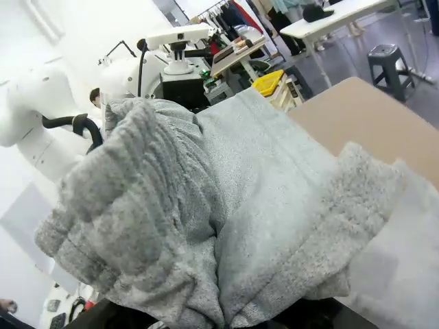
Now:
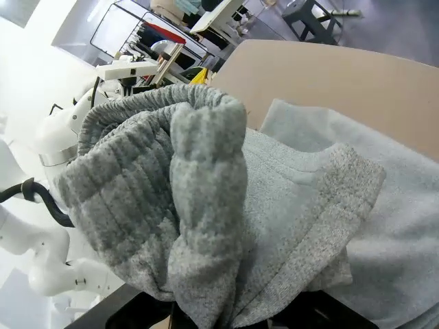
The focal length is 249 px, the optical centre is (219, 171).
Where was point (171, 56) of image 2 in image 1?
[253, 45]
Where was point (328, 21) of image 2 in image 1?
[405, 77]
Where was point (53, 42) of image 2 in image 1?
out of view
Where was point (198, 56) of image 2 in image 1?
[268, 52]
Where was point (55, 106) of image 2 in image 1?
[122, 43]
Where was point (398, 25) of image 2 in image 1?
out of view
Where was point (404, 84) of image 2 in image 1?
out of view
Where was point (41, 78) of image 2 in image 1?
[113, 11]
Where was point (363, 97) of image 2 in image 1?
out of view
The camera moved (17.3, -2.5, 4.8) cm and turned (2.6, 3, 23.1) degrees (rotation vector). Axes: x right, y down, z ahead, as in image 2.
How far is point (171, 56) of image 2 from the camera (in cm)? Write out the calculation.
In image 1: (253, 45)
Lens distortion: too large to triangulate
Estimated depth ≈ 191.3 cm
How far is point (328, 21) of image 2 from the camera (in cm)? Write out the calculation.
In image 1: (405, 77)
Lens distortion: too large to triangulate
Estimated depth ≈ 170.5 cm
